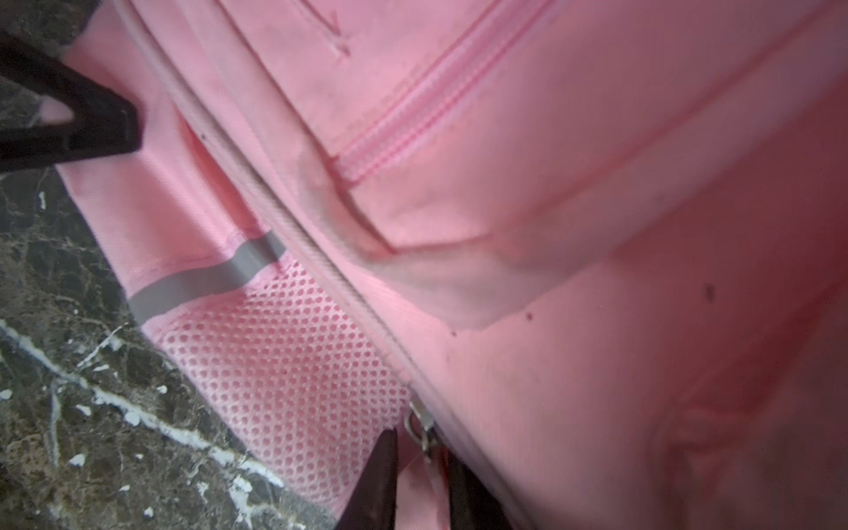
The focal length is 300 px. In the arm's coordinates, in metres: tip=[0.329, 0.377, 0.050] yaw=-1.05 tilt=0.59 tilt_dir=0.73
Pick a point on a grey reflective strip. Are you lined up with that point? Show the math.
Grey reflective strip: pixel (187, 285)
Spot straight below the gripper: (417, 443)
Offset right in the image ~ -0.071 m
Offset up in the image ~ 0.047 m
Image right, in the arm's axes = (cos(yaw), sin(yaw)) = (cos(-1.05), sin(-1.05)) = (0.498, -0.867)
Image up, in the arm's axes = (-sin(yaw), cos(yaw)) = (0.867, 0.498)
Move = offset right * image right + offset up * image up = -0.071 * (0.498, -0.867) + 0.047 * (0.867, 0.498) = (0.005, 0.085) m
Target = tip + move = (0.329, 0.377) + (0.005, 0.085) = (0.334, 0.462) m
Length of the move = sqrt(0.005**2 + 0.085**2) = 0.085 m
Lined up (within 0.02 m)? 0.085 >= 0.02, so no
